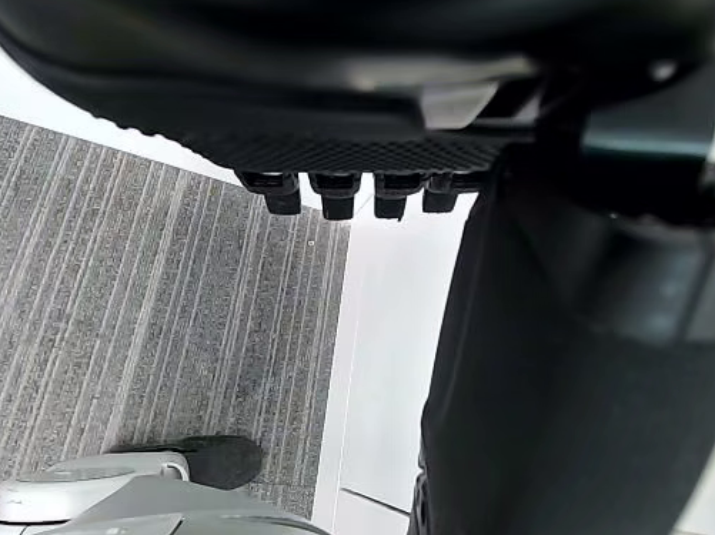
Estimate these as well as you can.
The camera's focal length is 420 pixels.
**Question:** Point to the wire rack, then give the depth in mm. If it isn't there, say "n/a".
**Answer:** n/a

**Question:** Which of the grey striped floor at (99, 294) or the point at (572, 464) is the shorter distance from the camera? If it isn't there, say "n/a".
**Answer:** the point at (572, 464)

